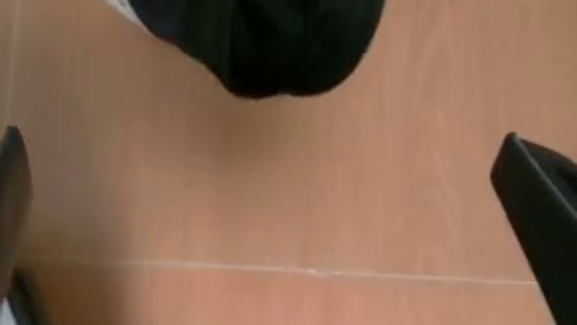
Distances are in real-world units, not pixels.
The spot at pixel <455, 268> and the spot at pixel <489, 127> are 6.9 inches apart.
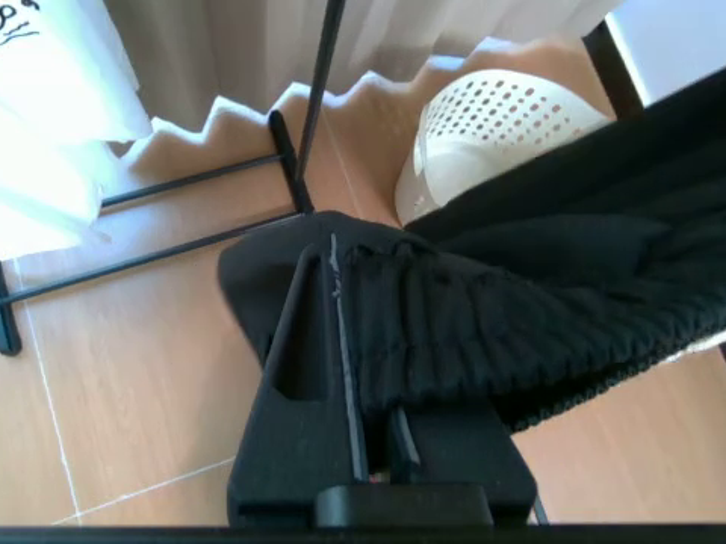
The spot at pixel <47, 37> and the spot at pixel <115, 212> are 26.1 inches apart.
